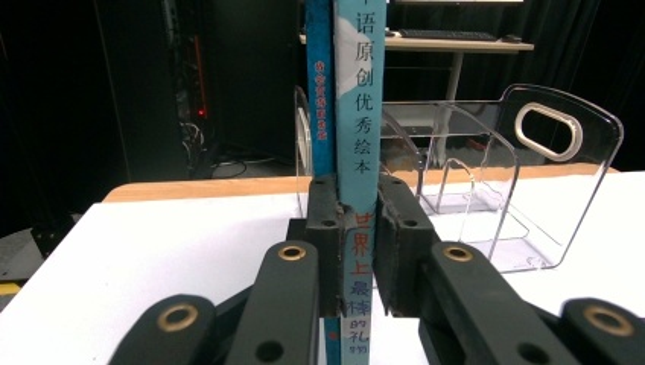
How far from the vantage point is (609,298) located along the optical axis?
280mm

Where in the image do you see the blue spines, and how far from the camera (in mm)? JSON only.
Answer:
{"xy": [346, 114], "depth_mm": 80}

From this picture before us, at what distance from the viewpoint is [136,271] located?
11.73 inches

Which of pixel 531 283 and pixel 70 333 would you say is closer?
pixel 70 333

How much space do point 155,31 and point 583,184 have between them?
1.370 m

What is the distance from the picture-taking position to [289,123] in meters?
1.683

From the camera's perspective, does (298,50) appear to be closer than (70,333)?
No

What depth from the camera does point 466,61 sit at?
80.23 inches

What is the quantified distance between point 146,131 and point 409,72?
4.555 feet

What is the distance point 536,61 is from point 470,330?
8.444 ft

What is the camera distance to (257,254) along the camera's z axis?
32.5cm

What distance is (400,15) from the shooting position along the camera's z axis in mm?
1778

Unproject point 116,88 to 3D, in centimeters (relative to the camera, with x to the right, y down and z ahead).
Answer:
(-69.8, -31.9, 110.6)

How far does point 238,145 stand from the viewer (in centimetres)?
196.7

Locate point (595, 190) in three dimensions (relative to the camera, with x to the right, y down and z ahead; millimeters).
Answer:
(224, 6, 270)

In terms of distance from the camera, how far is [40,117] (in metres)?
1.102

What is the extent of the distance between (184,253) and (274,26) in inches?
55.62

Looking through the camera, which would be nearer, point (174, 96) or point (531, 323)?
point (531, 323)
